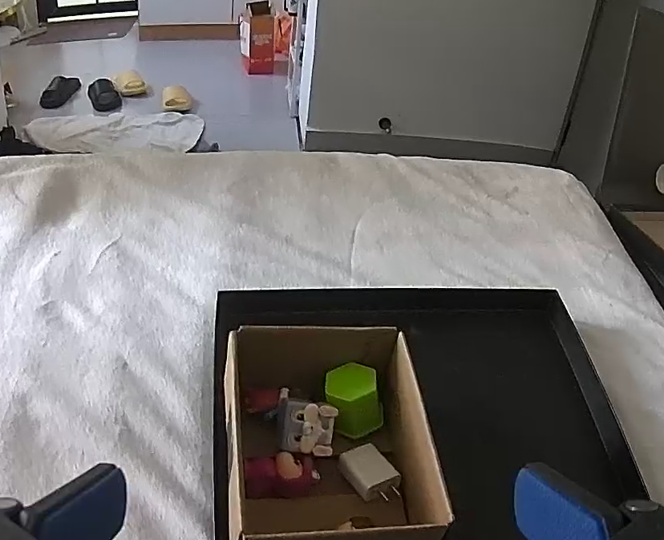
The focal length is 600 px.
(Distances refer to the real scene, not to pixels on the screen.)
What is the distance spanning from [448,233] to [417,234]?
0.156 feet

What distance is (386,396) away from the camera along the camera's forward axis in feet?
1.782

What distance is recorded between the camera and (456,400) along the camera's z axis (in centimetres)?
59.5

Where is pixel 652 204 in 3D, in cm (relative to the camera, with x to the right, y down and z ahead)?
(62.7, -14.1, 105.6)

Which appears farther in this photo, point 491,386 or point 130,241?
point 130,241

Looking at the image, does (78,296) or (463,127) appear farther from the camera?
(463,127)

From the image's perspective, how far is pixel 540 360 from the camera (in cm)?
65.1

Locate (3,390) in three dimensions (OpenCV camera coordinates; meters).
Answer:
(-0.340, 0.118, 0.545)

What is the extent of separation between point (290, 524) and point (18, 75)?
2.586 meters

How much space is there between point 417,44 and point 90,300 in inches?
56.21

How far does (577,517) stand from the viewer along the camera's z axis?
100 millimetres

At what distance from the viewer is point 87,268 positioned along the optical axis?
720 millimetres

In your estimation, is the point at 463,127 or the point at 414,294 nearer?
the point at 414,294

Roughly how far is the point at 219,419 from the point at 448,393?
0.237m

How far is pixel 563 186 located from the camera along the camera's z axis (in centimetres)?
97.7

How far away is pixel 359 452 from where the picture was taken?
50.5 centimetres

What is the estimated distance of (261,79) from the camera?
2.411 metres
